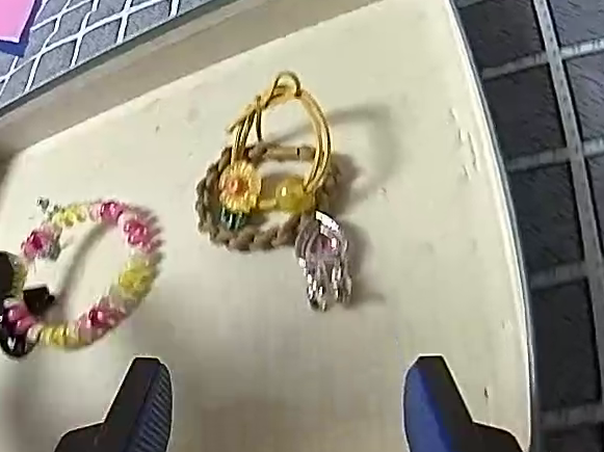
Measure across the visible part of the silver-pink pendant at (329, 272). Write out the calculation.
Actual size ≈ 3.4 cm
Endpoints: (313, 213), (338, 305)
Apparent size = √((338 - 313)² + (305 - 213)²) = 95 px
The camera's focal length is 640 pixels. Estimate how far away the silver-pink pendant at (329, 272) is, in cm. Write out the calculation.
Depth = focal length × actual size / apparent size = 640 × 3.4 / 95 = 22.9 cm
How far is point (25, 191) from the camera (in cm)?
33.5
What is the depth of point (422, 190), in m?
0.215
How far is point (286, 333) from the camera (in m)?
0.212
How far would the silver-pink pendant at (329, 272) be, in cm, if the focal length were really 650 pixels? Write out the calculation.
Depth = focal length × actual size / apparent size = 650 × 3.4 / 95 = 23.3 cm
